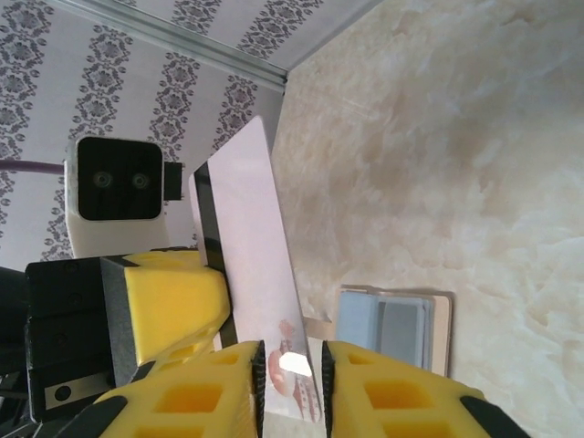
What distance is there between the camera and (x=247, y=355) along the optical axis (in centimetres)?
8.1

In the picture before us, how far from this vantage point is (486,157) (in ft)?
0.888

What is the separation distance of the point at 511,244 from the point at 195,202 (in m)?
0.213

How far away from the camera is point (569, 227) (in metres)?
0.210

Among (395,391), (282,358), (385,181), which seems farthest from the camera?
(385,181)

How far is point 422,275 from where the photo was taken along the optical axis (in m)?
0.307

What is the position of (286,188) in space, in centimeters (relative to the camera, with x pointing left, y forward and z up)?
(1.1, 62.5, 6.0)

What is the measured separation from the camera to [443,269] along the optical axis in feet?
0.944

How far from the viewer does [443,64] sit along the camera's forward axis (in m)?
0.332

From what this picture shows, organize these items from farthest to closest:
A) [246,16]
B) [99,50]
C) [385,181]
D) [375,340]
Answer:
[99,50], [246,16], [385,181], [375,340]

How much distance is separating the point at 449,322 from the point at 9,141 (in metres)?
0.757

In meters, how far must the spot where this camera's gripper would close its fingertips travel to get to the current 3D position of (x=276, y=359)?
0.016

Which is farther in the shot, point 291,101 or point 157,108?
point 157,108

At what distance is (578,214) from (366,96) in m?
0.294

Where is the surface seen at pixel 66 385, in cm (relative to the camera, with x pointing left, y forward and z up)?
(9.8, 15.4, -7.1)

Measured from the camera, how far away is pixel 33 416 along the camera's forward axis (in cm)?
14.7

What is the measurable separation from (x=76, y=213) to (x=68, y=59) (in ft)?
2.162

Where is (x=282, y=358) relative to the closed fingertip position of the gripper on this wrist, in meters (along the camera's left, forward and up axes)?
(0.003, 0.011, -0.004)

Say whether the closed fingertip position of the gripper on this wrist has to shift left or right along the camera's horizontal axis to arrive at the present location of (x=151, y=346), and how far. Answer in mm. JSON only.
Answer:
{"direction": "left", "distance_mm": 48}

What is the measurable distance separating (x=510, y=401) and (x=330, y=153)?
359mm

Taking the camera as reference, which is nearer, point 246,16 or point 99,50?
point 246,16

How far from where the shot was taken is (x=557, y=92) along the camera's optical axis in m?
0.232

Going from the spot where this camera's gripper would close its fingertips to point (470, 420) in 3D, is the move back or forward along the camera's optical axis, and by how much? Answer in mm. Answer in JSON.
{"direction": "back", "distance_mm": 37}

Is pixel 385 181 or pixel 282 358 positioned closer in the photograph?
pixel 282 358

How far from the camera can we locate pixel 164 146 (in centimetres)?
74.5

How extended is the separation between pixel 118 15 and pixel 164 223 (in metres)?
0.672

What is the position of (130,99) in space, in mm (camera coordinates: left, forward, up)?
(322, 712, 246)
